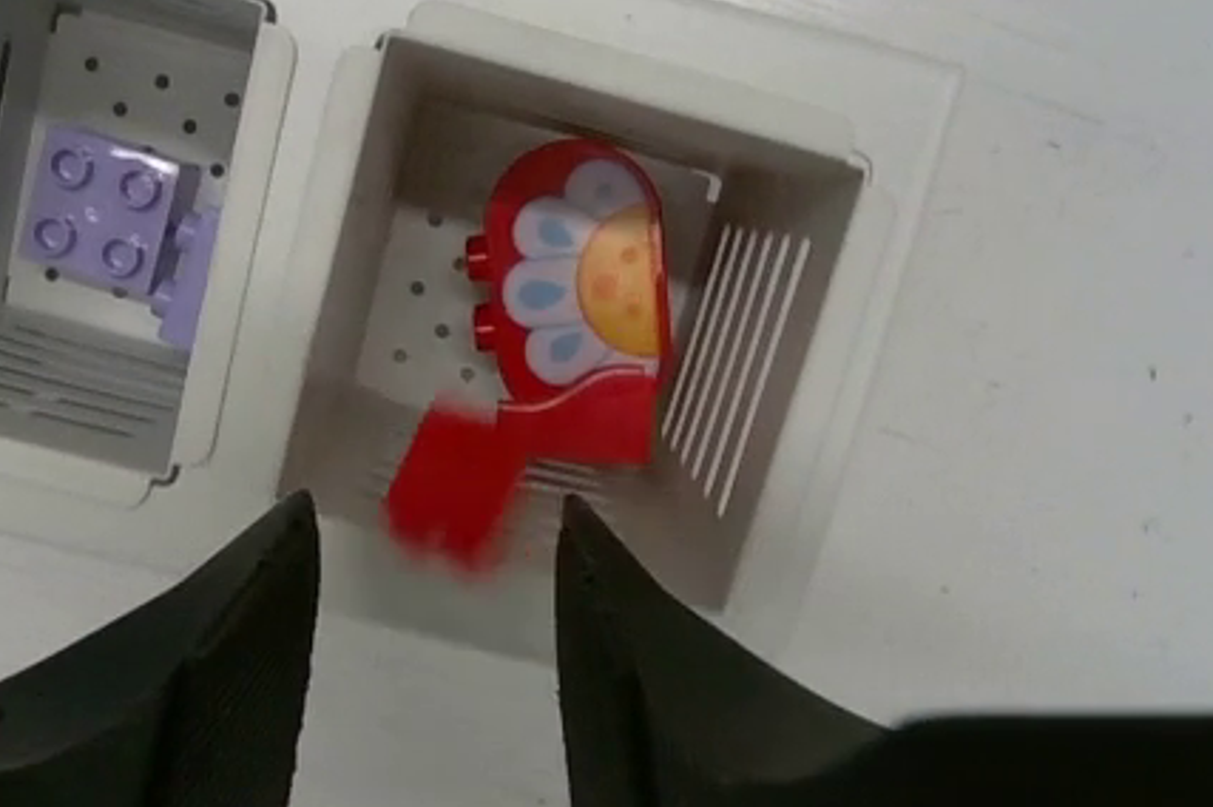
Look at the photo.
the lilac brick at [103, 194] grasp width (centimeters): 3.2
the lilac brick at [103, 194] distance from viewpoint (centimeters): 25.0
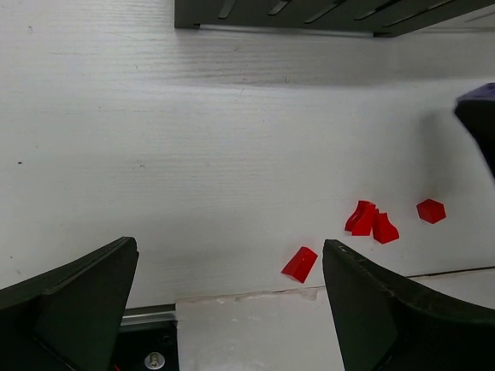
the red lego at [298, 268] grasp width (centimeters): 2.1
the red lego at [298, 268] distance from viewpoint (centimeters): 32.1
